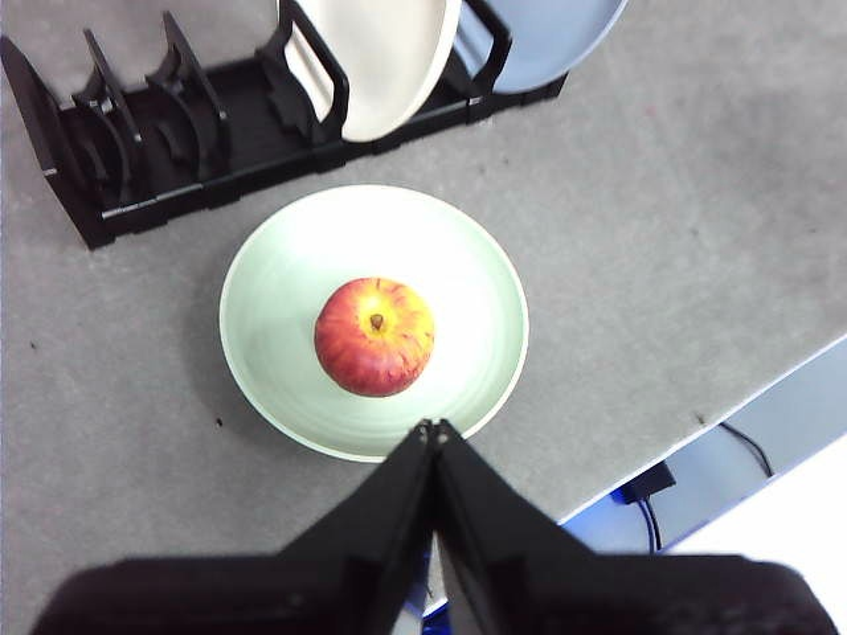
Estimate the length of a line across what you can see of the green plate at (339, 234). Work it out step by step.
Real span ≈ 19.9 cm
Edge pixels: (226, 359), (519, 281)
Span in the image = √((519 - 226)² + (359 - 281)²) = 303 px
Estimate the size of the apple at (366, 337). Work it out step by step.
Real span ≈ 6.9 cm
Edge pixels: (314, 337), (433, 337)
Span in the image = 433 - 314 = 119 px
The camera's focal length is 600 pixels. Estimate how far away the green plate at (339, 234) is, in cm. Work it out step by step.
Distance = focal length · real span / span in the image = 600 · 19.9 / 303 = 39.4 cm
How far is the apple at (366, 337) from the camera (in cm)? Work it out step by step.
Distance = focal length · real span / span in the image = 600 · 6.9 / 119 = 34.8 cm
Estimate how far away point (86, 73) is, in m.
0.472
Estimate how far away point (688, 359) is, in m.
0.444
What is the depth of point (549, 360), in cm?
42.5
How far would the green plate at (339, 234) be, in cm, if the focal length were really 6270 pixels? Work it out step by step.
Distance = focal length · real span / span in the image = 6270 · 19.9 / 303 = 411.8 cm
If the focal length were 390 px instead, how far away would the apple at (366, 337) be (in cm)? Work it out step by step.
Distance = focal length · real span / span in the image = 390 · 6.9 / 119 = 22.6 cm
